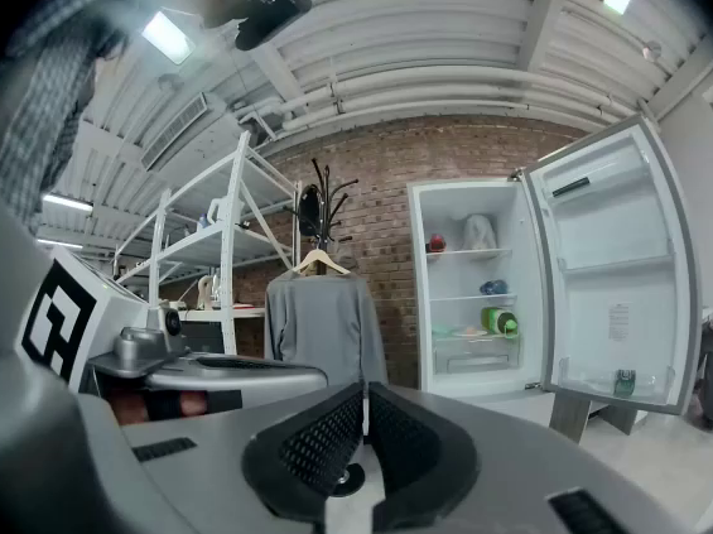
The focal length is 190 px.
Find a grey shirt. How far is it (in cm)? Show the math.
Position in the image: (322, 322)
Edge pixels: (265, 327), (377, 327)
Size in the image = 377 - 265 = 112 px
Physical size ≈ 47.7 cm
Distance = focal length * physical size / size in the image = 190 * 47.7 / 112 = 80.9 cm
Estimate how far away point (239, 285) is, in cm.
148.1
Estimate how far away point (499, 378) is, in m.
0.59
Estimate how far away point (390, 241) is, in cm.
122.8
